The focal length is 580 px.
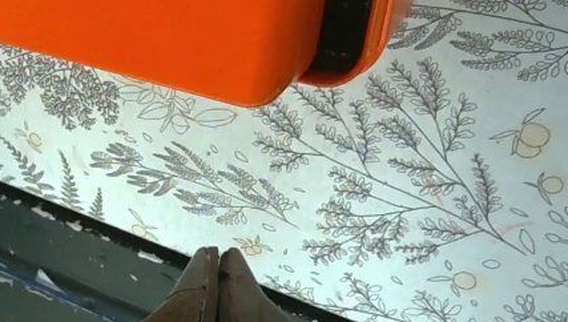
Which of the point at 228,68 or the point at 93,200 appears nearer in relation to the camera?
the point at 228,68

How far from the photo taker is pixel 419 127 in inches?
8.69

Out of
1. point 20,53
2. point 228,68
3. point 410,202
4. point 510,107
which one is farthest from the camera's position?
point 20,53

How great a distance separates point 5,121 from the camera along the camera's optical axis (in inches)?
11.61

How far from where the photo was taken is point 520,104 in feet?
0.674

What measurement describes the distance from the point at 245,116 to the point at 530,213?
0.116m

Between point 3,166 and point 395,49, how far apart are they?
0.227 metres

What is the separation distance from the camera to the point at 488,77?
0.205 m

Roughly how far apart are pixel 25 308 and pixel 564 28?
342mm

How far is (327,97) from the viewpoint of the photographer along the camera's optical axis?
228 millimetres

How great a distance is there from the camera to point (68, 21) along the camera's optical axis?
0.158m

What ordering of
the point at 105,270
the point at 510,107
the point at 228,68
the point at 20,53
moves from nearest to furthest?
the point at 228,68 < the point at 510,107 < the point at 20,53 < the point at 105,270

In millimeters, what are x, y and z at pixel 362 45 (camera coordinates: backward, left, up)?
(-151, -20, 29)

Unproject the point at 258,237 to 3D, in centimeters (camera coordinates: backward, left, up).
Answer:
(-27.2, 1.3, -3.6)

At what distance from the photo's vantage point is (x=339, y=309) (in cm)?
27.5

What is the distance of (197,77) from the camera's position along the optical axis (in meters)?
0.151

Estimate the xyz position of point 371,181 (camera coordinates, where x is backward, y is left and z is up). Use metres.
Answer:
(-0.238, -0.035, -0.009)

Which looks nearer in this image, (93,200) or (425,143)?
(425,143)

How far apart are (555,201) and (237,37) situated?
0.457 feet

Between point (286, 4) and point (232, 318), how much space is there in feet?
0.254

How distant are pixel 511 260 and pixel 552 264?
14 mm

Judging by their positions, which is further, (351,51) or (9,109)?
(9,109)

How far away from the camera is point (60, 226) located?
0.318m
